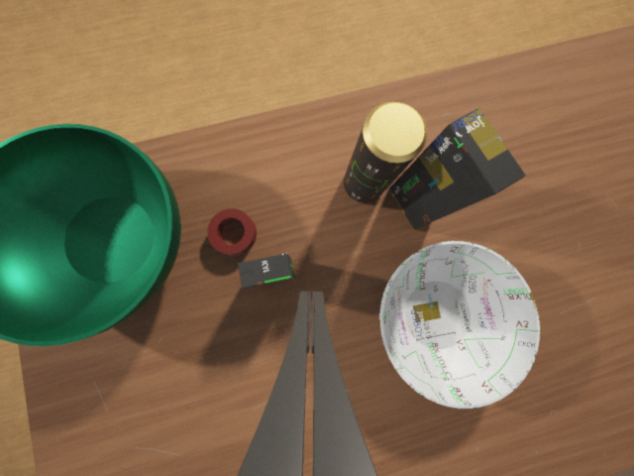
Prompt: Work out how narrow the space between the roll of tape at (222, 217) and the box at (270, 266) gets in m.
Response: 0.019

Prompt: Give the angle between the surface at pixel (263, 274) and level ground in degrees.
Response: 0

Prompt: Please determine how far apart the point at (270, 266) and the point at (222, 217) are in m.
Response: 0.105

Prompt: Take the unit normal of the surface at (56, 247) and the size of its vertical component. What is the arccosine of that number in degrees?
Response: 29

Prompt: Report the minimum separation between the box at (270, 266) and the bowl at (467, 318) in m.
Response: 0.095

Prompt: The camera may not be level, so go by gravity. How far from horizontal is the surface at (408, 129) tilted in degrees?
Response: 0

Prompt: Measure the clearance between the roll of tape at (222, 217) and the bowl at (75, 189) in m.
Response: 0.030

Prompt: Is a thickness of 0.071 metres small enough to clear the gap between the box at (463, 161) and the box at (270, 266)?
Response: yes

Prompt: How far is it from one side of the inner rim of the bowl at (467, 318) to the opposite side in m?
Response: 0.161

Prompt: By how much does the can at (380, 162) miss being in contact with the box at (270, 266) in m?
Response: 0.105

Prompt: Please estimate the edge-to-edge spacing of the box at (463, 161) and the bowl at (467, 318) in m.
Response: 0.023

